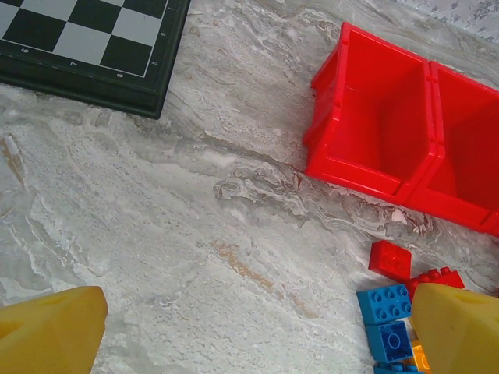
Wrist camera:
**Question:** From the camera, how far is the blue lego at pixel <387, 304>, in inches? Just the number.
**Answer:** 11.9

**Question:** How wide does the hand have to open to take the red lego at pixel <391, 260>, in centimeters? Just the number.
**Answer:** 4.3

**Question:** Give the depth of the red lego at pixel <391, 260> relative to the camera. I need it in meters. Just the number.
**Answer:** 0.324

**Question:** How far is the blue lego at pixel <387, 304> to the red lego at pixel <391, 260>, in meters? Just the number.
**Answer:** 0.046

